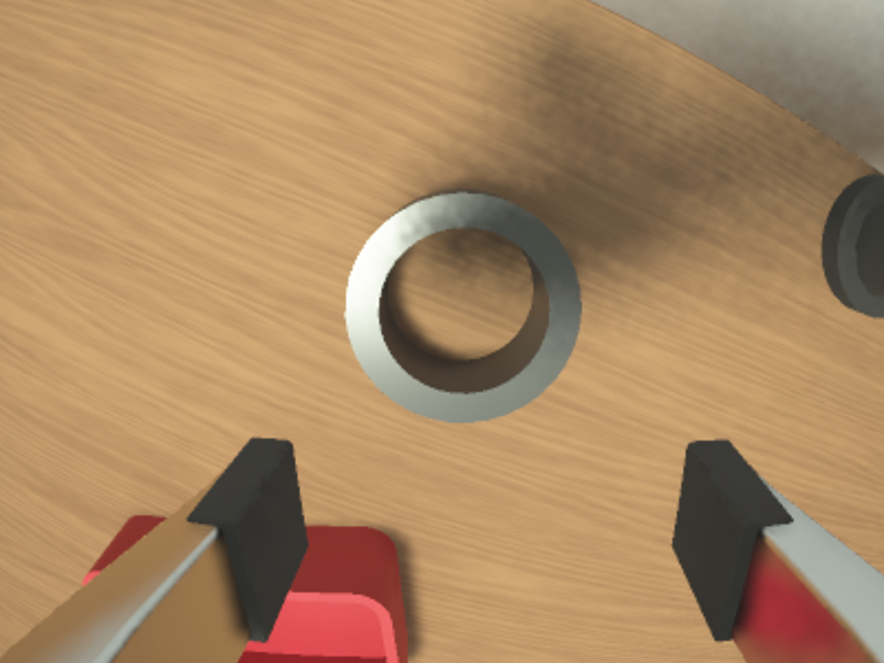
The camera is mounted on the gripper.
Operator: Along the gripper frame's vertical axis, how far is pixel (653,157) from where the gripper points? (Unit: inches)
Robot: 2.8 inches up
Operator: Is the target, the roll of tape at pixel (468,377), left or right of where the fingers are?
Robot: left
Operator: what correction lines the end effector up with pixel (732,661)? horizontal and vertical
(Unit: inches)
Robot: 7.5 inches right, 12.4 inches down
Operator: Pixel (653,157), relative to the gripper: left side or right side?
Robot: right
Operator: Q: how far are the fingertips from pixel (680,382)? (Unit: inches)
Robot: roughly 9.6 inches
